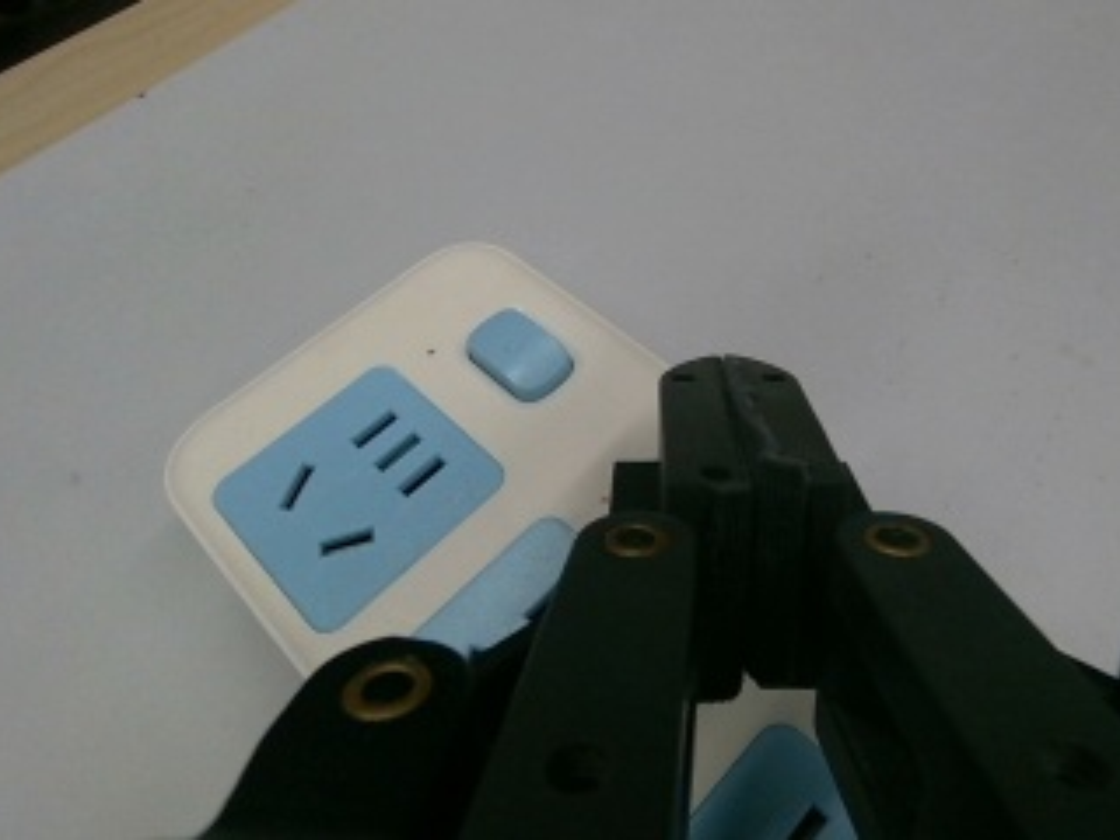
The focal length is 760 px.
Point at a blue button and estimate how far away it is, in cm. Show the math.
Position in the image: (519, 355)
Edge pixels: (495, 379), (545, 329)
Apparent span = sqrt((545 - 495)^2 + (379 - 329)^2) = 71 px
Real span ≈ 1.2 cm
Distance from the camera = focal length * real span / apparent span = 760 * 1.2 / 71 = 12.8 cm
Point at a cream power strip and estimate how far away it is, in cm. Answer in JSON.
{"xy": [278, 435], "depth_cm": 12.1}
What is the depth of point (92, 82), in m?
0.255
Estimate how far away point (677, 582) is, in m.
0.067
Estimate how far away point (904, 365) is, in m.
0.153
